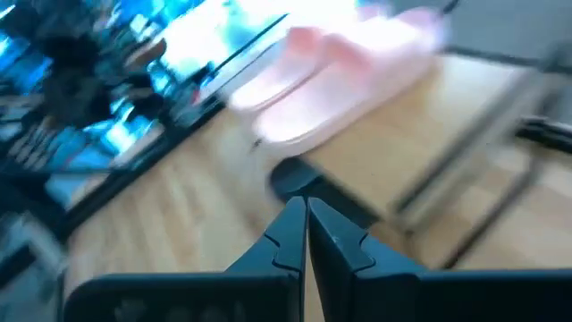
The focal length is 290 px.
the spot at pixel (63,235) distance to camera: 684 mm
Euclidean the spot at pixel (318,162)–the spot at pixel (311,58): 162 mm
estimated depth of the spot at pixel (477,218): 340 mm
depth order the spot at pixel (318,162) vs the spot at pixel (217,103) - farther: the spot at pixel (217,103)
